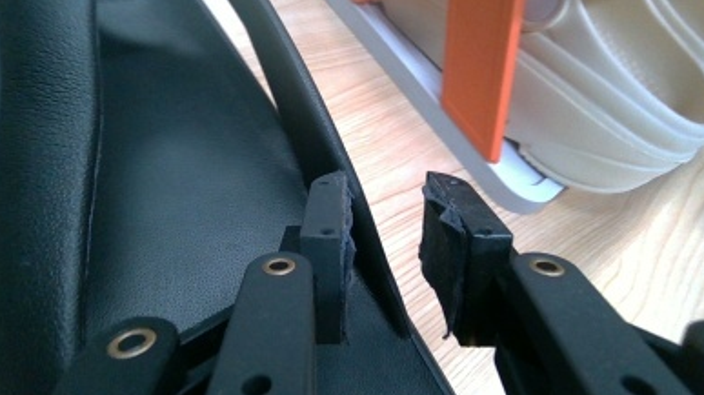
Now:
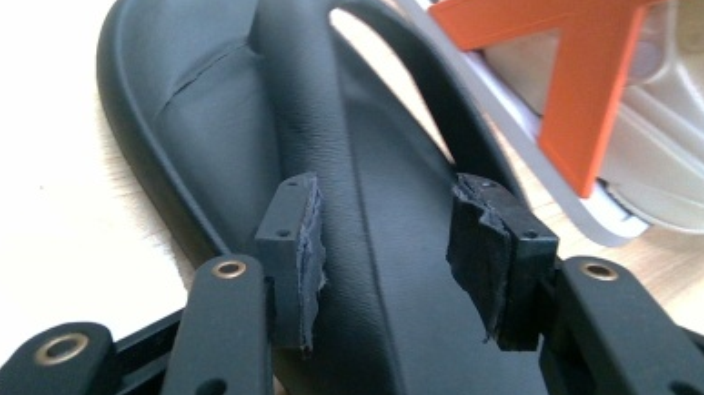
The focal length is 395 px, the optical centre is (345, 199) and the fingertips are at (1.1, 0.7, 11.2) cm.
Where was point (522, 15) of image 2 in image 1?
out of view
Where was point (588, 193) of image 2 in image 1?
[496, 157]
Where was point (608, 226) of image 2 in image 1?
[520, 192]
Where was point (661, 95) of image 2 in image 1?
[563, 40]
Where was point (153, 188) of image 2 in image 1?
out of view
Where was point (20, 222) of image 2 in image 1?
out of view
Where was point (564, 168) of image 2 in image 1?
[469, 129]
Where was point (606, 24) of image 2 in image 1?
out of view
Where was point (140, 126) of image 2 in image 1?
out of view
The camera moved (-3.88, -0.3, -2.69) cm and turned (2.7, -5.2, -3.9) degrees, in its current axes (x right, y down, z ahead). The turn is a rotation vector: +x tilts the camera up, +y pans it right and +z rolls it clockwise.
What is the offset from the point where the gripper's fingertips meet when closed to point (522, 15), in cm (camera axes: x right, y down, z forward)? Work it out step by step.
Same point in image 1: out of view, so can't triangulate
Estimated depth ≈ 19.6 cm
Right of the camera = (x - centre x) * depth / focal length = (522 - 345) * 19.6 / 395 = 8.8 cm
Down from the camera = (y - centre y) * depth / focal length = (15 - 199) * 19.6 / 395 = -9.1 cm
Offset = (right, down, depth) - fingertips = (8.8, -9.1, 19.6) - (1.1, 0.7, 11.2) = (7.7, -9.8, 8.4) cm
Between the fingers? no
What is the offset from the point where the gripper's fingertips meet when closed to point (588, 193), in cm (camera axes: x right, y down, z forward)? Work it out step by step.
Same point in image 1: (496, 157)
Lens distortion: small
With the camera's turn undone = (496, 157) rotated by (-2.7, 5.2, 3.9) degrees = (540, 186)
Disparity in x = 540 - 588 = -48 px
Pixels from centre = 540 - 345 = 195 px
Depth = (focal length * move right - pixels from centre * move ahead) / disparity = (395 * (-3.88) - 195 * (-2.69)) / (-48) = (-1532.6 - (-524.55)) / (-48) = -1008.05 / (-48) = 21.0 cm
Right of the camera = (x - centre x) * depth / focal length = (588 - 345) * 21.0 / 395 = 12.9 cm
Down from the camera = (y - centre y) * depth / focal length = (193 - 199) * 21.0 / 395 = -0.3 cm
Offset = (right, down, depth) - fingertips = (12.9, -0.3, 21.0) - (1.1, 0.7, 11.2) = (11.8, -1.0, 9.8) cm
Between the fingers? no
